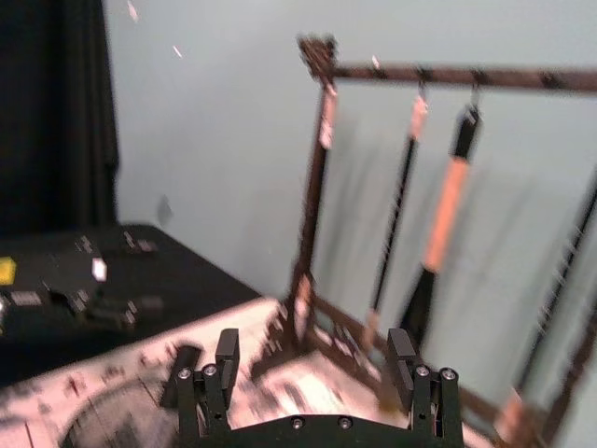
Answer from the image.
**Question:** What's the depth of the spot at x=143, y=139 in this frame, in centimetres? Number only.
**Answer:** 86.2

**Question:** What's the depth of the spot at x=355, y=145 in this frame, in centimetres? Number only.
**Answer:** 46.2

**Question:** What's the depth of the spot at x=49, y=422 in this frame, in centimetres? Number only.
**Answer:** 35.1

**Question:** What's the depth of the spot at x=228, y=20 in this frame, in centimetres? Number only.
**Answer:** 58.1

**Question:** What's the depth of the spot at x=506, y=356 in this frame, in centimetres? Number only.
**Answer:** 38.2

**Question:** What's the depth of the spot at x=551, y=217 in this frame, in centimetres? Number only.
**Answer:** 33.0

